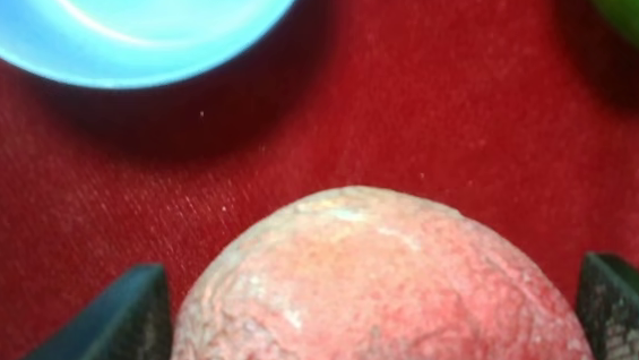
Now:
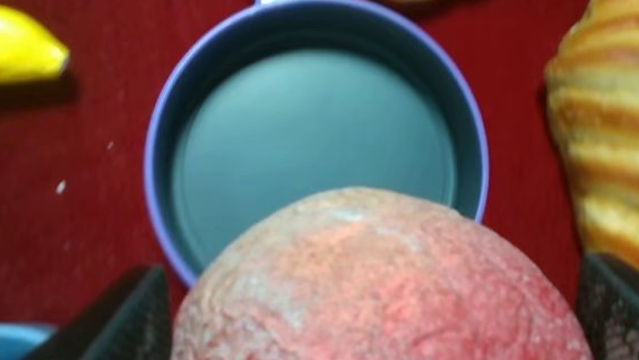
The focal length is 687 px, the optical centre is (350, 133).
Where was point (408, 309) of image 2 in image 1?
moved
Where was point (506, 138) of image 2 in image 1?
out of view
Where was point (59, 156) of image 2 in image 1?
out of view
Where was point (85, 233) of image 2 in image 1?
out of view
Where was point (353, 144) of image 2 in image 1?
out of view
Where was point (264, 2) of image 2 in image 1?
out of view
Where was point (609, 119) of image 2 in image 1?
out of view
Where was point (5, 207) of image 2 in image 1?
out of view
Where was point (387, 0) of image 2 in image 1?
out of view
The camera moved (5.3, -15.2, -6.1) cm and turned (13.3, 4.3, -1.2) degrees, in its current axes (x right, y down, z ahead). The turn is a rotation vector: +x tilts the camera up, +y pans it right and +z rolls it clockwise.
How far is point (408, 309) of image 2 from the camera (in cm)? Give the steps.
In image 1: it moved, so can't triangulate
Depth: about 8.9 cm
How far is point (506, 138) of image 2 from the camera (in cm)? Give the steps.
In image 1: out of view, so can't triangulate
Depth: about 34.3 cm
